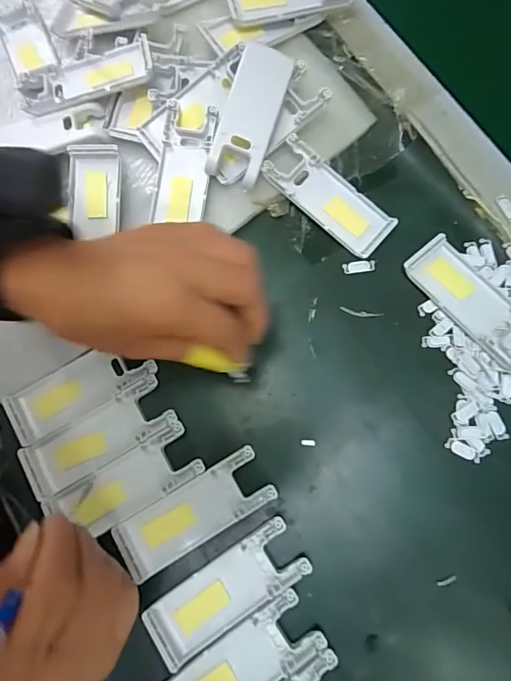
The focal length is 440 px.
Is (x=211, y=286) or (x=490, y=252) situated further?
(x=490, y=252)

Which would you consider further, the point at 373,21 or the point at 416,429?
the point at 373,21

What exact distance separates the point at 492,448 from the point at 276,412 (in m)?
0.149

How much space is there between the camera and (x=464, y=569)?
28.4 centimetres

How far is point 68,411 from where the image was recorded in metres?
0.320

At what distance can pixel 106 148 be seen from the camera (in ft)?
1.071

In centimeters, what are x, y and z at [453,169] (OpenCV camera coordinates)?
(15.3, -13.2, 33.1)

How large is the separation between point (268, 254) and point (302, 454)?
0.493 ft

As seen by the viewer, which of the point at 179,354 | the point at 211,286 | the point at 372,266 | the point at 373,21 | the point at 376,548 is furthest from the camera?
the point at 373,21

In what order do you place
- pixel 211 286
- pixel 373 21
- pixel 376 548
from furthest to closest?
1. pixel 373 21
2. pixel 376 548
3. pixel 211 286

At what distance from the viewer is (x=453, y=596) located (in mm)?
281

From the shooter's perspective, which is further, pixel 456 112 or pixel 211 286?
pixel 456 112

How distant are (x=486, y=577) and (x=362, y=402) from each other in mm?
135

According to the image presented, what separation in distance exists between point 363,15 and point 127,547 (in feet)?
1.474

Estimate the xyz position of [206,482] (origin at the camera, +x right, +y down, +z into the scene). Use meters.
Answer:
(-0.033, 0.097, 0.302)

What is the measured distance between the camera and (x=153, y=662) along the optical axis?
284 millimetres

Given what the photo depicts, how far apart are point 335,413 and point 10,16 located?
17.12 inches

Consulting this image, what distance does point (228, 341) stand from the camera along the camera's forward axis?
0.827 feet

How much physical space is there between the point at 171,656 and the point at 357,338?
23.9 centimetres

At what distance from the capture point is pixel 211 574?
29.2 cm

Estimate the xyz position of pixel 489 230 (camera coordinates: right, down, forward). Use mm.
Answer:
(176, -83, 321)

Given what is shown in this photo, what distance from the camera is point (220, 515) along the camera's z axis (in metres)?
0.299

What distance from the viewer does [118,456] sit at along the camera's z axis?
0.312 meters
